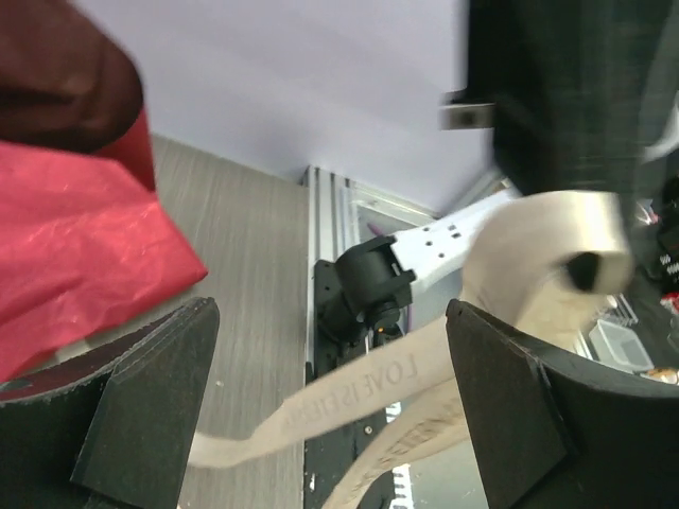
The camera sees the point at 111,454 at a depth of 7.9 centimeters.
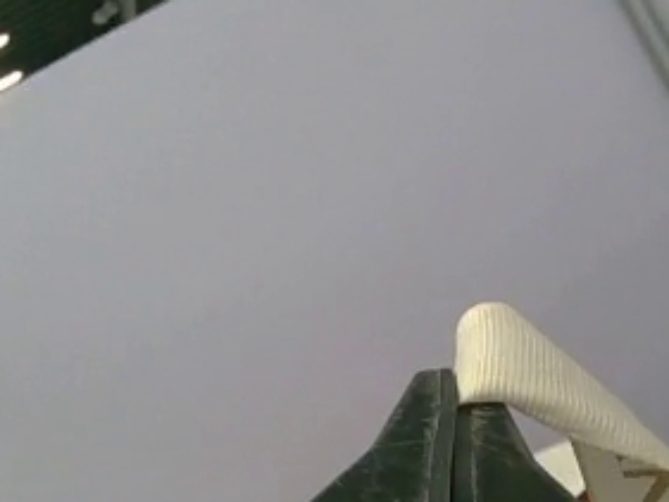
The camera sees the point at 339,427 at a depth of 88.8 centimeters.
